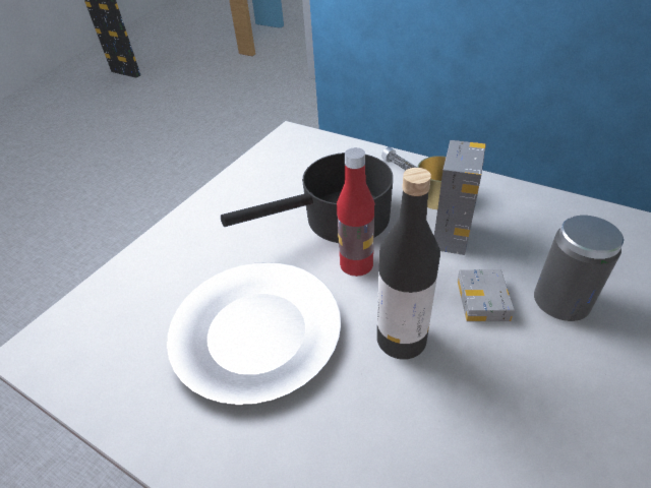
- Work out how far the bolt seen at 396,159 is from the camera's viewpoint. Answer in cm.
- 103.5 cm
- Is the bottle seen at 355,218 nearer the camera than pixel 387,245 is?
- No
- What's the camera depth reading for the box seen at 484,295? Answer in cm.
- 72.9 cm
